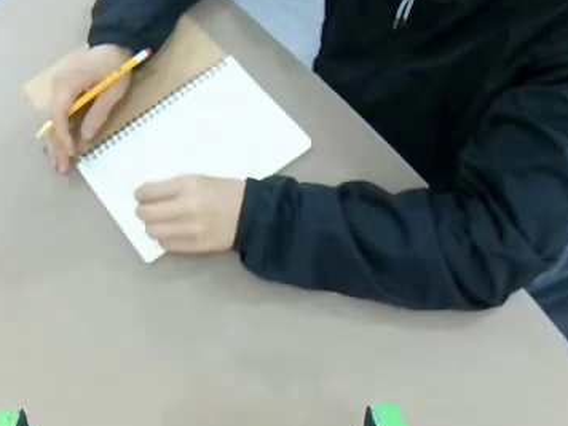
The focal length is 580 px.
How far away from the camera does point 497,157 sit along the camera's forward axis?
1.590 feet

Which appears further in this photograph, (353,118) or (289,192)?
(353,118)

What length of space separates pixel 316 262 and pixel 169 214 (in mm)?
139

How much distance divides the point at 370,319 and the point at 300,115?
22.9 cm

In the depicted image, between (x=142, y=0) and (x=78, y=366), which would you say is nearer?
(x=78, y=366)

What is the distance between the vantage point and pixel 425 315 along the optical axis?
0.544 metres

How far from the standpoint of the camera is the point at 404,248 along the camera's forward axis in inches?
19.53

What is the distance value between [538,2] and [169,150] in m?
0.388

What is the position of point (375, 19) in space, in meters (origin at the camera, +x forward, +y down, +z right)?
(0.587, -0.205, 0.097)

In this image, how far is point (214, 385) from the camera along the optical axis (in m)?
0.517

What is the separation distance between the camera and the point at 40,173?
1.952 ft

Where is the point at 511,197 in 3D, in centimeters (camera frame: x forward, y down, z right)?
(47.6, -1.7, 19.6)

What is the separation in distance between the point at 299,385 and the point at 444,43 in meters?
0.356

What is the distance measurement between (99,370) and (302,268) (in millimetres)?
217

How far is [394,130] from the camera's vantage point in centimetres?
65.1

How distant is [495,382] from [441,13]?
0.354 m

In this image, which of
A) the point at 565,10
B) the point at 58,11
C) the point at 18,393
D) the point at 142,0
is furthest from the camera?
the point at 58,11

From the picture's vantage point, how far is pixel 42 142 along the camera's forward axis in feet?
1.999

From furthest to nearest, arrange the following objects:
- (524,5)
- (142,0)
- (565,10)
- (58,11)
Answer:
1. (58,11)
2. (142,0)
3. (524,5)
4. (565,10)

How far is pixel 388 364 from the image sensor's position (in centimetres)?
52.5

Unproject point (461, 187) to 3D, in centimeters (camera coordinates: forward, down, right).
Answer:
(52.2, -2.6, 16.5)

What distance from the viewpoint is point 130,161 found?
595 millimetres
